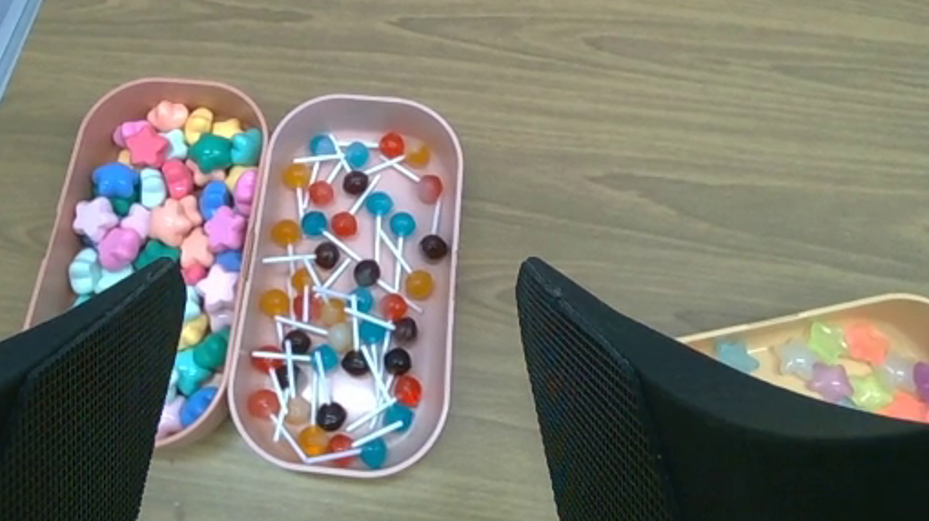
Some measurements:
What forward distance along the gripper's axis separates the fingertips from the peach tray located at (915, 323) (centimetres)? The axial distance from the jaws to the peach tray located at (915, 323) is 9.0 cm.
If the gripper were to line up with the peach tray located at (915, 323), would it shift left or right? With respect to the fingers, the peach tray located at (915, 323) is located on the right.
